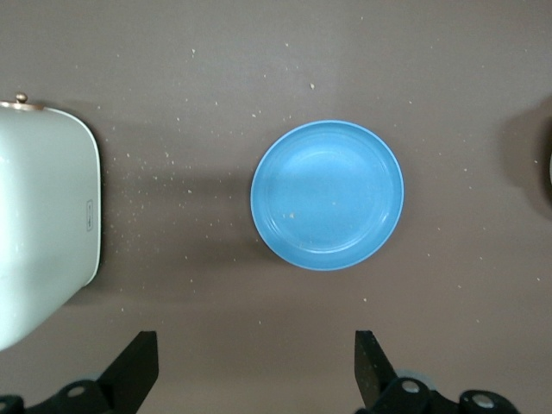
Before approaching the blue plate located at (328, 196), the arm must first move 8 cm to the right and 6 cm up.
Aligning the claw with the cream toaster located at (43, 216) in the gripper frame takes 21 cm to the left and 4 cm up.
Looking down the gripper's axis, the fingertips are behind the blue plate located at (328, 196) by 29 cm.
